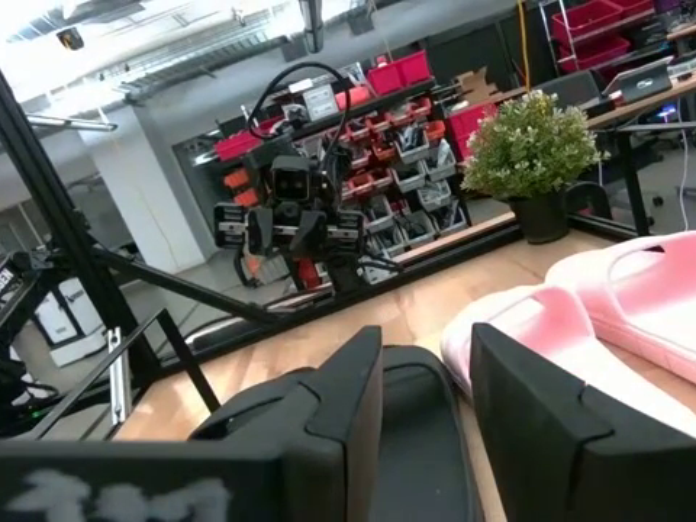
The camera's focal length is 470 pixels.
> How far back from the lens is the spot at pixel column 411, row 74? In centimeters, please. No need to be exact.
217 centimeters.
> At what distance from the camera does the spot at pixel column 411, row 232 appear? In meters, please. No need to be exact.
2.37 meters.
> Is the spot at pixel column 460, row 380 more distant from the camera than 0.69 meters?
No.
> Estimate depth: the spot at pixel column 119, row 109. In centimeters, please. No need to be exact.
506 centimeters.
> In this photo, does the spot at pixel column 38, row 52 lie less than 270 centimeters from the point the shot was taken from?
No.
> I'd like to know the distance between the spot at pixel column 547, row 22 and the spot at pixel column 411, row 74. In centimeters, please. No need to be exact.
277 centimeters.
